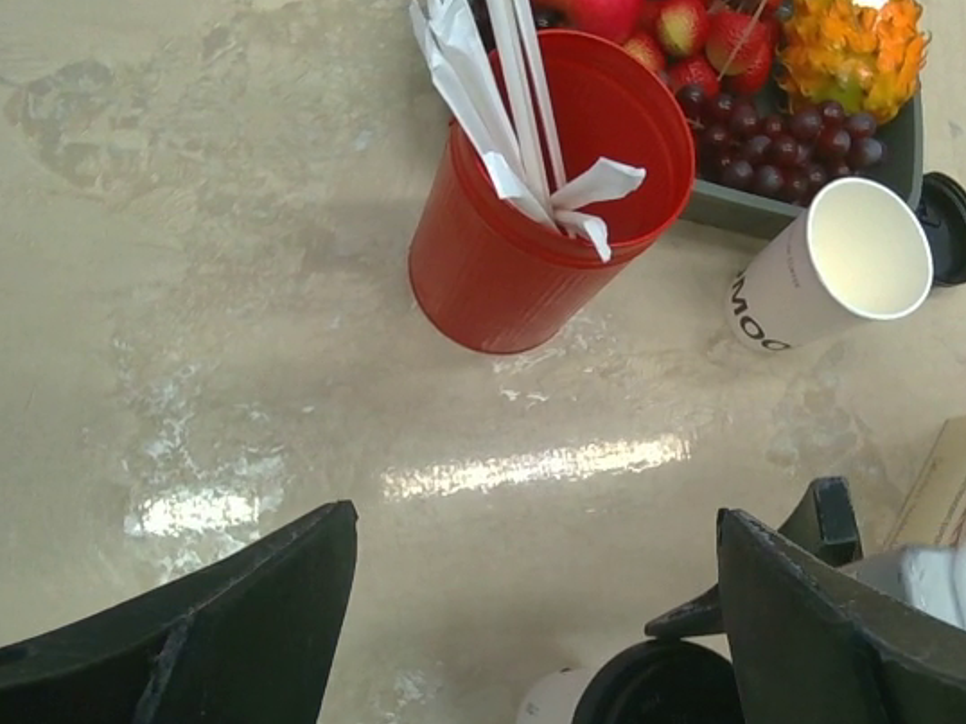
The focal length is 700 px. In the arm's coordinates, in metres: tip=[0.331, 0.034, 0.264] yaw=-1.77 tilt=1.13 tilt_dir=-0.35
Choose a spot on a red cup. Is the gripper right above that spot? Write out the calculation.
Red cup: at (498, 279)
Spot straight below the gripper: (407, 567)
Offset right in the picture ≈ 0.024 m
Offset up in the picture ≈ 0.129 m
Picture right, in the arm's axes = (cos(yaw), sin(yaw)) = (cos(-1.77), sin(-1.77)) = (-0.198, -0.980)
Picture up, in the arm's axes = (-sin(yaw), cos(yaw)) = (0.980, -0.198)
Move = offset right * picture right + offset up * picture up = 0.024 * (-0.198, -0.980) + 0.129 * (0.980, -0.198) = (0.122, -0.049) m
New position = tip + move = (0.331, 0.034) + (0.122, -0.049) = (0.453, -0.015) m
Length of the move = sqrt(0.122^2 + (-0.049)^2) = 0.131 m
Lined up (within 0.02 m)? 0.131 >= 0.02, so no
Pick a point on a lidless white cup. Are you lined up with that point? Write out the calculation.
Lidless white cup: at (850, 264)
Spot straight below the gripper: (407, 567)
Offset right in the picture ≈ 0.241 m
Offset up in the picture ≈ 0.178 m
Picture right, in the arm's axes = (cos(yaw), sin(yaw)) = (cos(-1.77), sin(-1.77)) = (-0.198, -0.980)
Picture up, in the arm's axes = (-sin(yaw), cos(yaw)) = (0.980, -0.198)
Move = offset right * picture right + offset up * picture up = 0.241 * (-0.198, -0.980) + 0.178 * (0.980, -0.198) = (0.127, -0.271) m
New position = tip + move = (0.331, 0.034) + (0.127, -0.271) = (0.458, -0.237) m
Length of the move = sqrt(0.127^2 + (-0.271)^2) = 0.299 m
Lined up (within 0.02 m)? 0.299 >= 0.02, so no
